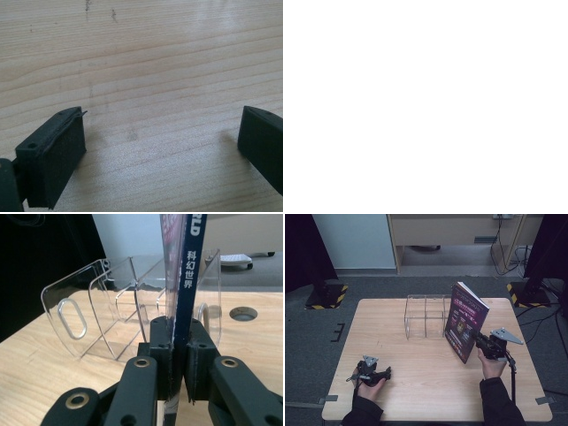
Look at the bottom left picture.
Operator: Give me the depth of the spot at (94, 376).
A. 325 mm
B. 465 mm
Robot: A.
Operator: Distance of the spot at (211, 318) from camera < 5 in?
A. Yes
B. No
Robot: B.
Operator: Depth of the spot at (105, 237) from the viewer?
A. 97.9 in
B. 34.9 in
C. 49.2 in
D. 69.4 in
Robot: D.
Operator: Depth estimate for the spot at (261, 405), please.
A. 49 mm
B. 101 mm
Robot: A.
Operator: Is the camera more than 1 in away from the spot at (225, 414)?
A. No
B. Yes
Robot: B.
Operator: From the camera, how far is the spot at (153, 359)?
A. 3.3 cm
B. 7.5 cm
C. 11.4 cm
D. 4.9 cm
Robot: B.
